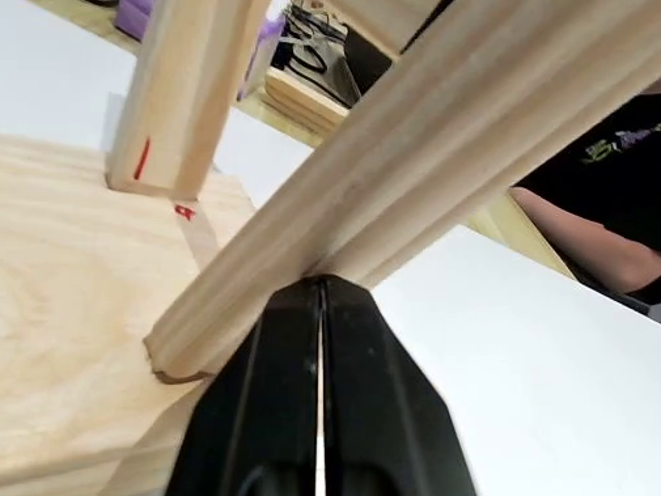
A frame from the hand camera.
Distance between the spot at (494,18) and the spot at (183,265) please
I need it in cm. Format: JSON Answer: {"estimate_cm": 12.2}
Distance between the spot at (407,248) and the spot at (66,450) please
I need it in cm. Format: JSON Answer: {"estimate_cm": 9.1}
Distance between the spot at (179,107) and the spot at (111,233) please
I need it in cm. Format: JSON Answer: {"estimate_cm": 5.4}
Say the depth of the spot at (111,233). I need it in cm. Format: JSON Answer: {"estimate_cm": 13.9}
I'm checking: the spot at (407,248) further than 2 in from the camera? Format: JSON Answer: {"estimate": true}
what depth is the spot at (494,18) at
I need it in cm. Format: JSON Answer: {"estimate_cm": 6.9}
